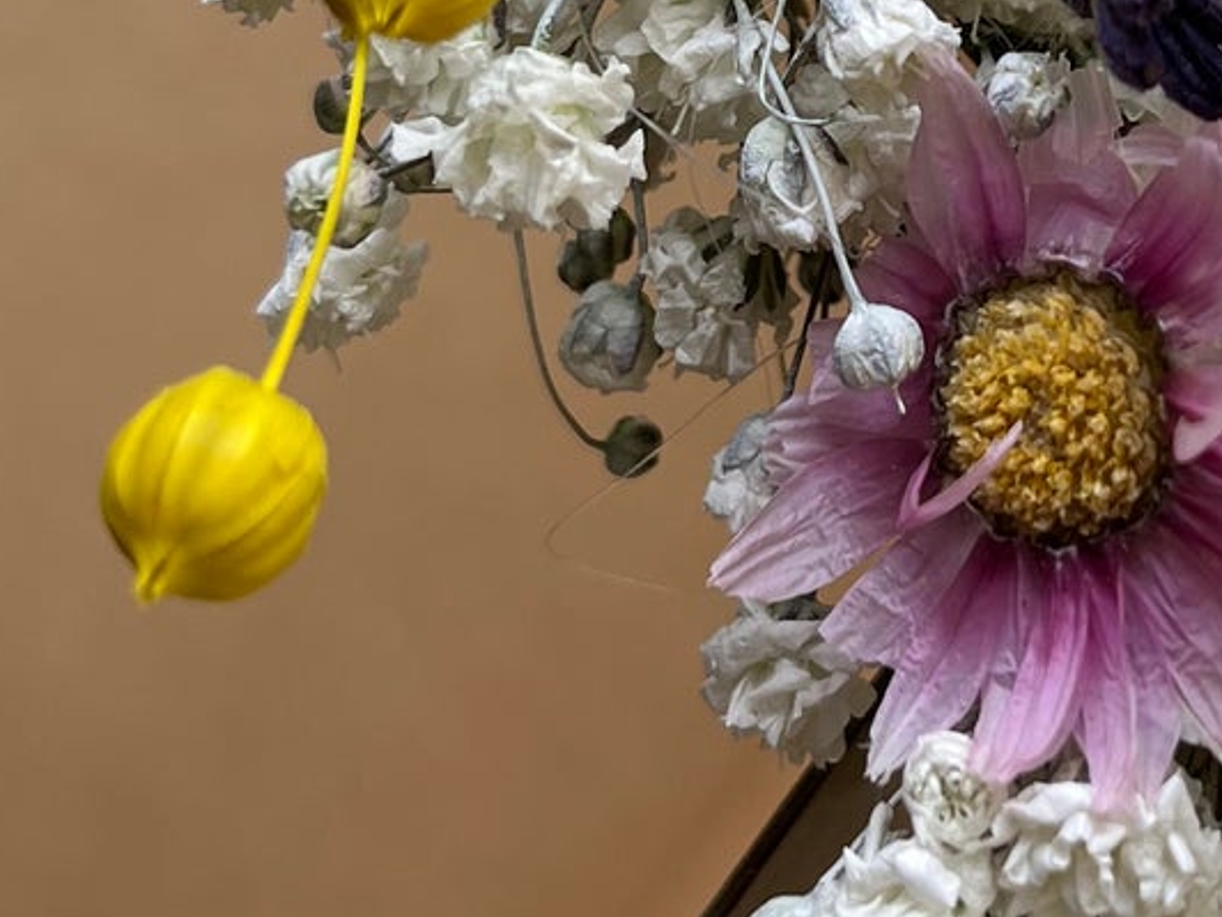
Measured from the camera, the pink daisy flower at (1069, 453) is 0.169m away.
